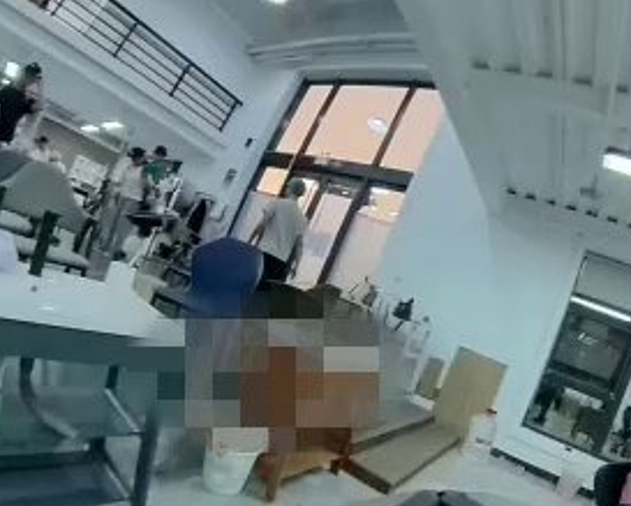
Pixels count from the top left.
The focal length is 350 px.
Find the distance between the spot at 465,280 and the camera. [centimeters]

373.5 cm

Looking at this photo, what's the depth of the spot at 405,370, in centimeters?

349.7 cm

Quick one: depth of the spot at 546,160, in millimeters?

2710 mm

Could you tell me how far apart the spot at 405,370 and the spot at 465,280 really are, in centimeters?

126.2 cm

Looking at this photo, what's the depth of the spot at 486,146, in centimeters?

281.9 cm

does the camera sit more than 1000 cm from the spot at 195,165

no

